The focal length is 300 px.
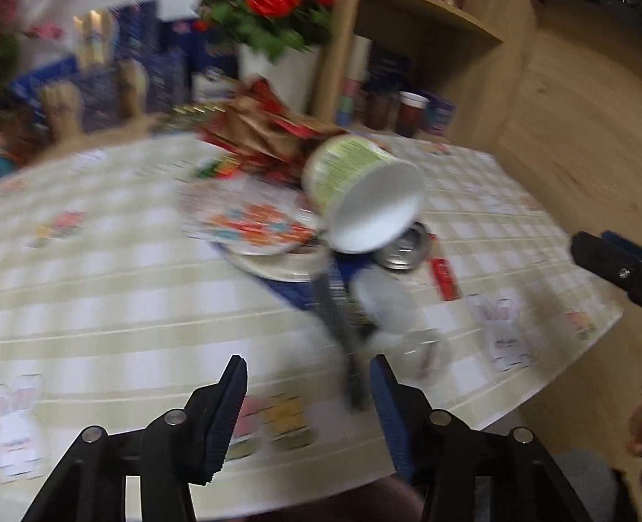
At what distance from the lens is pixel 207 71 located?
627 millimetres

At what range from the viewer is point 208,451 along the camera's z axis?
0.202 feet

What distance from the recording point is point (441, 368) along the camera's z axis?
229mm

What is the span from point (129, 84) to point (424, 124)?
813 millimetres

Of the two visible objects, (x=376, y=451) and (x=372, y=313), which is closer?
(x=376, y=451)

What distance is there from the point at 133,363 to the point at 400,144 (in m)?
0.602

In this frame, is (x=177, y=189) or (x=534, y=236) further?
(x=534, y=236)

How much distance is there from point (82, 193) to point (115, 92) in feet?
1.262

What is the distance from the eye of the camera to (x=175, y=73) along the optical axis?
1.825ft

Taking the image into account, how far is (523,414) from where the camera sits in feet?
2.174

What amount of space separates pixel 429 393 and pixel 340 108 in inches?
23.45

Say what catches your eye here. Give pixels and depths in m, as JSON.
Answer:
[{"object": "flowered lid", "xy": [255, 220], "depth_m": 0.216}]

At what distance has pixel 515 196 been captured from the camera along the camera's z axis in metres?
0.554

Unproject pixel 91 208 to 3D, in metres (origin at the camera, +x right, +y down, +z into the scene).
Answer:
(-0.292, -0.074, 0.293)

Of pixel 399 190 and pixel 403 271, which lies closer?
pixel 399 190

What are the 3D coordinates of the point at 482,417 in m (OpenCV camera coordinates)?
(0.141, 0.129, 0.200)

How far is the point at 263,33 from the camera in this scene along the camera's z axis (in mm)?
385

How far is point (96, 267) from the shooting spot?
235 millimetres
